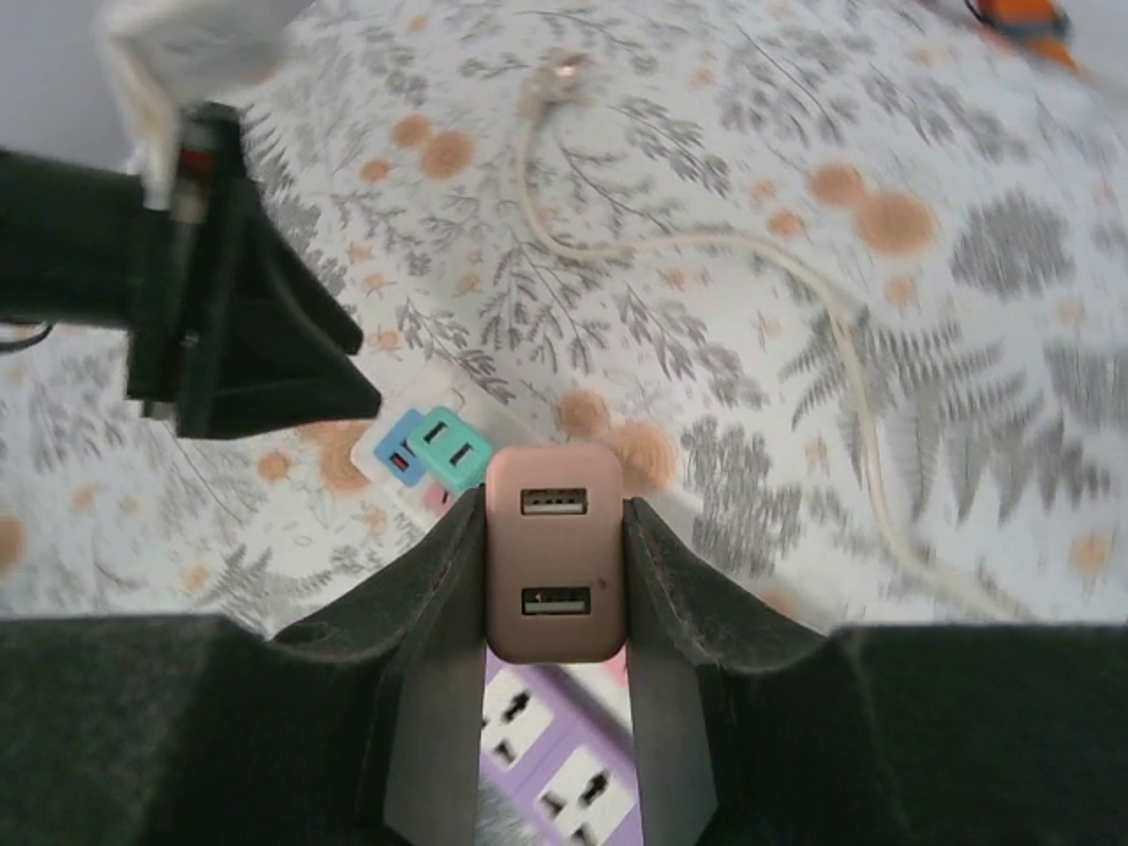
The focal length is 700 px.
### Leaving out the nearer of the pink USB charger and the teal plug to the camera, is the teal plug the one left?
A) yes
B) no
A

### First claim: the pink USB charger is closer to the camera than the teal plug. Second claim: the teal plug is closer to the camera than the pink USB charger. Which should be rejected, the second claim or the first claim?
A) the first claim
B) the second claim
B

